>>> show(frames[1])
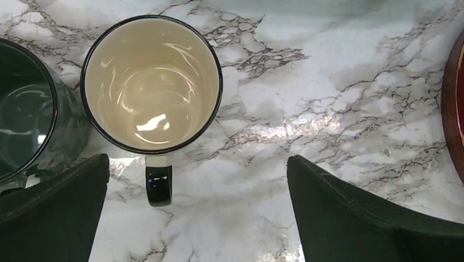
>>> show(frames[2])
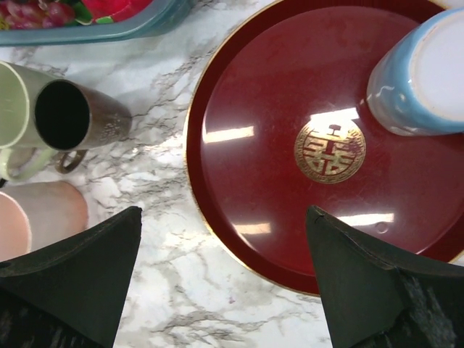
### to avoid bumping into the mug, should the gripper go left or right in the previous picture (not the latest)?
right

